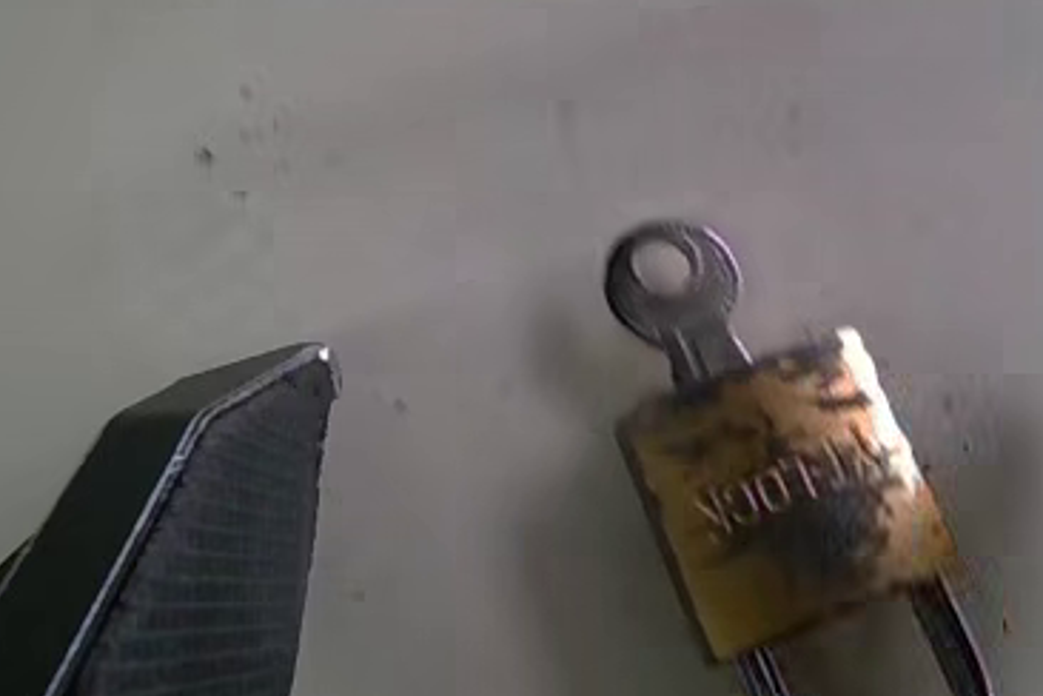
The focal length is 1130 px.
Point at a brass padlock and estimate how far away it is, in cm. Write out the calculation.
Pixel: (787, 497)
Edge pixels: (672, 571), (916, 467)
Span in pixels = √((916 − 672)² + (571 − 467)²) = 265 px
True span ≈ 2.3 cm
Depth = focal length × true span / span in pixels = 1130 × 2.3 / 265 = 9.8 cm
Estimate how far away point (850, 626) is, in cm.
9.9
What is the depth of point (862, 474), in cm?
9.6
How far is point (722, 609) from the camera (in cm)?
9.2
